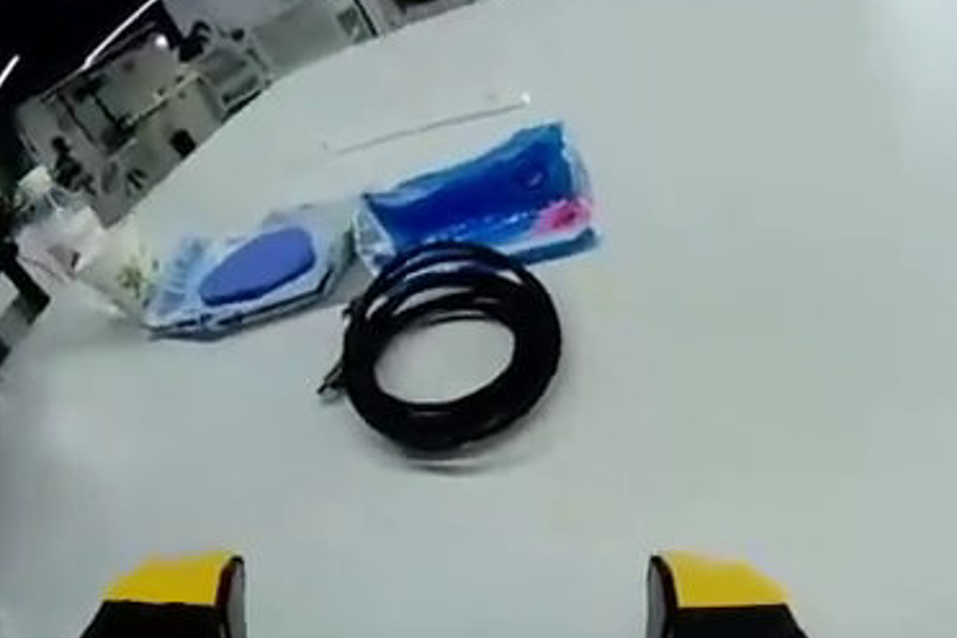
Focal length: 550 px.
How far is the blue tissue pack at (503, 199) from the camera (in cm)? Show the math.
Physical size ≈ 13.9 cm
Edges: (357, 229), (586, 183)
Size in pixels = √((586 - 357)² + (229 - 183)²) = 234 px
Distance from the camera = focal length · physical size / size in pixels = 550 · 13.9 / 234 = 32.7 cm
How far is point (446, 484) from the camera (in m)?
0.201
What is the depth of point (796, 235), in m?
0.209
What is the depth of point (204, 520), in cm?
23.8
